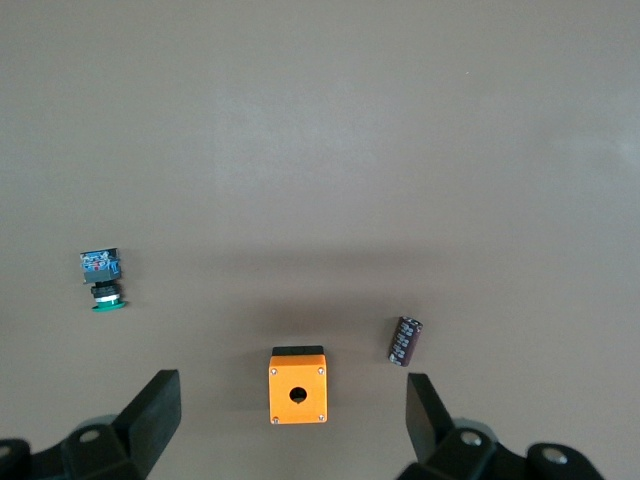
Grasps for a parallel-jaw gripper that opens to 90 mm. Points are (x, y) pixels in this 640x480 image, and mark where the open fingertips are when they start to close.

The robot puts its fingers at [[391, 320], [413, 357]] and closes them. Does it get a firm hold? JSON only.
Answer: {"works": true}

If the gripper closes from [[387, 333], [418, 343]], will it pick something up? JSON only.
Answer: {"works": true}

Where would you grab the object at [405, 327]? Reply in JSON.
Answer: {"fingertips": [[380, 327], [425, 349]]}

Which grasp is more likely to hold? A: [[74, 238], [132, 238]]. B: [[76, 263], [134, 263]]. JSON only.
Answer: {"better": "B", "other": "misses"}

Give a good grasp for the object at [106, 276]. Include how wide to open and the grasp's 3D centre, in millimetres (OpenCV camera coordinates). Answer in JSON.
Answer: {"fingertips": [[75, 275], [137, 279]], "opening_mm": 81, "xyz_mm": [-284, 47, 506]}

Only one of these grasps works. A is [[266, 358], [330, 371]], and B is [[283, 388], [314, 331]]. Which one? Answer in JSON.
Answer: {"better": "A", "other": "finger_hits_object"}

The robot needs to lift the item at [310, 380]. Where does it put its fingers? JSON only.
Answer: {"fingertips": [[264, 383], [331, 382]]}

